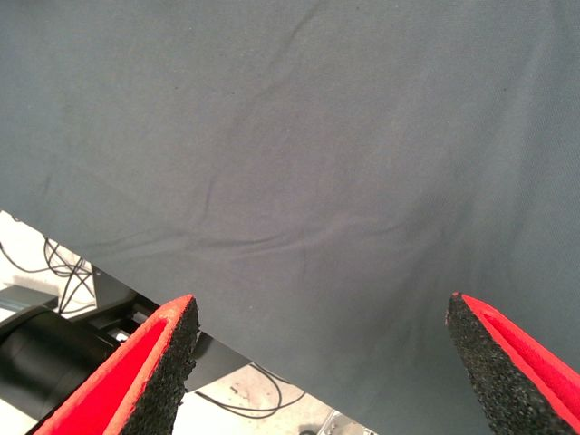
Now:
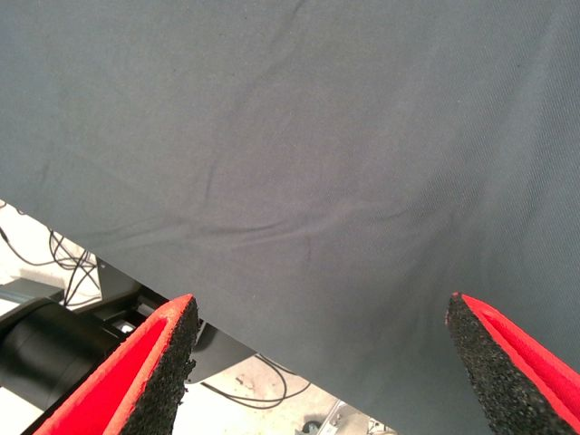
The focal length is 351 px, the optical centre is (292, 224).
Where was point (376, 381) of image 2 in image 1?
[370, 390]
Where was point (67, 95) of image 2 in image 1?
[71, 110]
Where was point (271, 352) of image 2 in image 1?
[266, 362]
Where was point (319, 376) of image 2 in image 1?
[314, 386]
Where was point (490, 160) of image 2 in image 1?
[479, 178]
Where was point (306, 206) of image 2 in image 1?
[303, 220]
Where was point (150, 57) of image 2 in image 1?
[153, 75]
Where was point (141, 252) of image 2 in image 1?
[141, 263]
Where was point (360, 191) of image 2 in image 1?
[354, 206]
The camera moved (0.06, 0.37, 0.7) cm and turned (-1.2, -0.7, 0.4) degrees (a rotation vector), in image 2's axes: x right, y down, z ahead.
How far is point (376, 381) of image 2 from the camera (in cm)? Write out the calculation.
Same point in image 1: (370, 390)
Lens distortion: small
With the camera's turn undone = (370, 390) rotated by (1.2, 0.7, -0.4) degrees = (375, 381)
Shift in x = 375 - 376 = -1 px, too small to triangulate
Depth ≈ 23.5 cm
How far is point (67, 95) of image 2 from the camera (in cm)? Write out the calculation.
Same point in image 1: (71, 110)
Lens distortion: small
With the camera's turn undone = (71, 110) rotated by (1.2, 0.7, -0.4) degrees = (75, 104)
Shift in y = 104 - 95 = 9 px, too small to triangulate
Depth ≈ 23.1 cm
